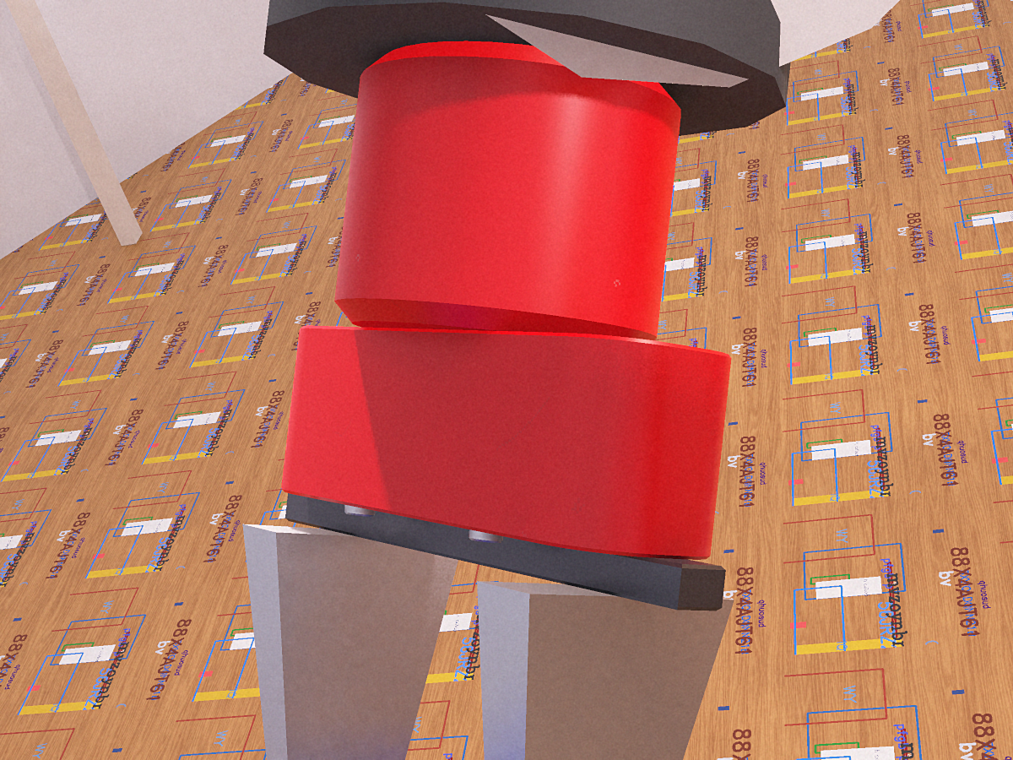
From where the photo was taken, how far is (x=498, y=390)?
21.9 centimetres

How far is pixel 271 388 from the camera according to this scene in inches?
106.32

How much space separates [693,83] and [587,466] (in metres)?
0.061

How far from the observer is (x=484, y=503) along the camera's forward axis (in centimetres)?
21.9

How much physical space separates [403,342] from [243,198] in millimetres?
3175

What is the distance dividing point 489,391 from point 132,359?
9.110 ft

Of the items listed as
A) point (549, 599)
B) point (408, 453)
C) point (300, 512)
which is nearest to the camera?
point (549, 599)

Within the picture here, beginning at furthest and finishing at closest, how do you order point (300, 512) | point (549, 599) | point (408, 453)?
point (300, 512) > point (408, 453) > point (549, 599)

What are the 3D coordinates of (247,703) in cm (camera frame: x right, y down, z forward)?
(-34.9, 43.6, 208.3)

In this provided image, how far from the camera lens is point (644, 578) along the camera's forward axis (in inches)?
8.09

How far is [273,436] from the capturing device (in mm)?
2579

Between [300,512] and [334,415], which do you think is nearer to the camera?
[334,415]

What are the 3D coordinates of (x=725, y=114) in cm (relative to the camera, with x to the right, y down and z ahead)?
(3.6, -4.4, 25.4)

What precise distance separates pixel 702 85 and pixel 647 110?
0.043ft

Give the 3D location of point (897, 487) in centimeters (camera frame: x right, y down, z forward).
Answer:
(52.9, 14.6, 208.9)

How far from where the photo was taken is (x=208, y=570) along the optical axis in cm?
233.6

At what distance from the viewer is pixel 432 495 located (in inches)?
9.01

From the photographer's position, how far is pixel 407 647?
270 mm

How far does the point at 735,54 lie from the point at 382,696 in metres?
0.124

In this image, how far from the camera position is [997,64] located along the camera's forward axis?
9.672 ft

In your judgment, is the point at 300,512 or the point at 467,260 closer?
the point at 467,260

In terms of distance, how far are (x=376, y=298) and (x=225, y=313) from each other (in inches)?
109.44
